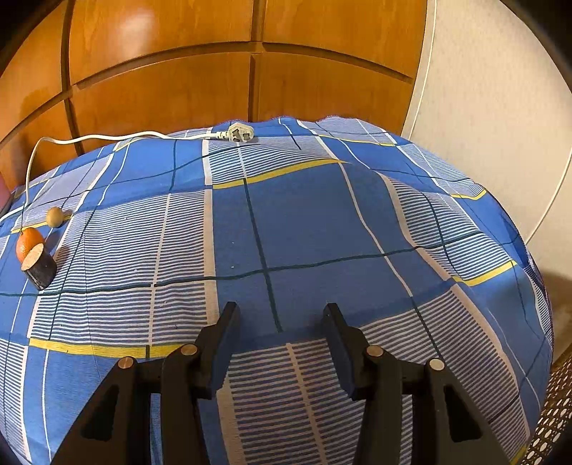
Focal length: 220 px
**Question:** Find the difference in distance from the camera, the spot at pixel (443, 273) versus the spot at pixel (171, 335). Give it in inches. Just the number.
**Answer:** 1.4

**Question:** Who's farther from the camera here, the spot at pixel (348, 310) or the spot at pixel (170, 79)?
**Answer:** spot at pixel (170, 79)

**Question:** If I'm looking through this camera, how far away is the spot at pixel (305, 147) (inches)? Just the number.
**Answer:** 11.4

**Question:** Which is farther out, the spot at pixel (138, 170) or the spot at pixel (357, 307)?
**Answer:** spot at pixel (138, 170)

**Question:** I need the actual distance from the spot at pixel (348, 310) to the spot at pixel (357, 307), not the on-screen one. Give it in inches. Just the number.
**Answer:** 0.3

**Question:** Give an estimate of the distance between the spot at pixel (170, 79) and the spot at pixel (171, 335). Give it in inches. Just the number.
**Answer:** 16.0

